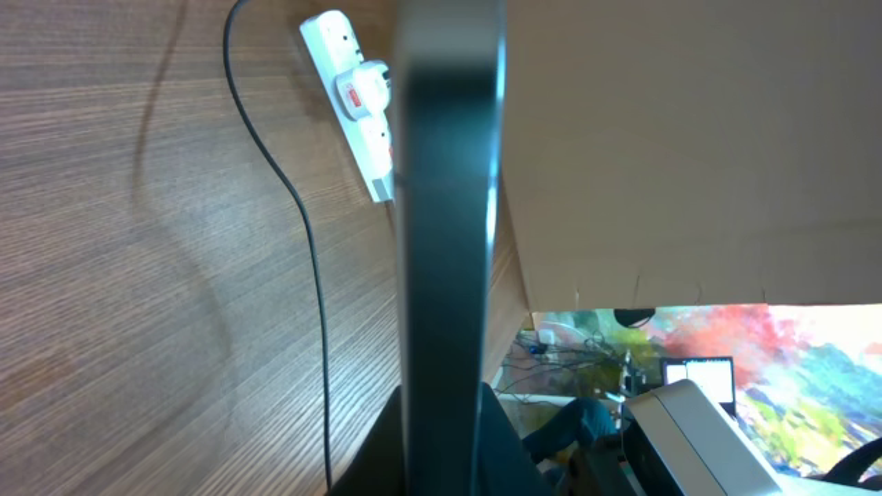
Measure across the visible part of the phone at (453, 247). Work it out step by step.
True size ≈ 1.0 cm
Opposite edges: (398, 247), (492, 247)
Apparent size = 492 - 398 = 94 px
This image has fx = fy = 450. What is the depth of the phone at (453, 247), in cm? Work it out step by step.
Distance = focal length · true size / apparent size = 450 · 1.0 / 94 = 4.8 cm
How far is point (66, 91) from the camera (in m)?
0.27
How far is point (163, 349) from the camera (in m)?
0.31
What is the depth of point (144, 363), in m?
0.30
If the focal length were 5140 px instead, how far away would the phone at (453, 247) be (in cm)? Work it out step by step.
Distance = focal length · true size / apparent size = 5140 · 1.0 / 94 = 54.7 cm
